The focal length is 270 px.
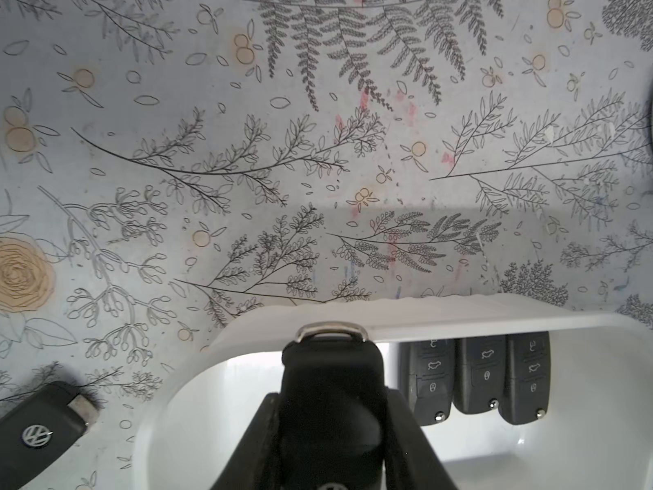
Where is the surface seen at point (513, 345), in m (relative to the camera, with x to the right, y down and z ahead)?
(0.118, 0.059, 0.173)

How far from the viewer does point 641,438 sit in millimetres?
140

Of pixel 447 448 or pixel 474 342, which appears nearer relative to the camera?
pixel 474 342

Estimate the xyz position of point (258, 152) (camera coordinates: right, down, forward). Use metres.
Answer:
(-0.038, -0.048, 0.153)

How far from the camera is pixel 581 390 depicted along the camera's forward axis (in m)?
0.17

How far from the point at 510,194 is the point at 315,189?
0.13m

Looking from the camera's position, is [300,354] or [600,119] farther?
[600,119]

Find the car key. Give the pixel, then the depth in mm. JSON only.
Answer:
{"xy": [330, 374], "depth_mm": 79}

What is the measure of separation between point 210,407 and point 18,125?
0.554 feet

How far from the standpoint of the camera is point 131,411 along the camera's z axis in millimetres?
167

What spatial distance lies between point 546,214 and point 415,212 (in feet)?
0.30

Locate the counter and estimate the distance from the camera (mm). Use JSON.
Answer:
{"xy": [314, 170], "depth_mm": 159}

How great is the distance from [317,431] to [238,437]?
12.6 cm

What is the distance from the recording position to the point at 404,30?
0.15 m

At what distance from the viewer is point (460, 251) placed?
0.587 ft

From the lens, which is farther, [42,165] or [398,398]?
[42,165]

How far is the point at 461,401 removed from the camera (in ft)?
0.57

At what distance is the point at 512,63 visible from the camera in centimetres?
16.4

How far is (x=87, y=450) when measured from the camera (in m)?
0.17
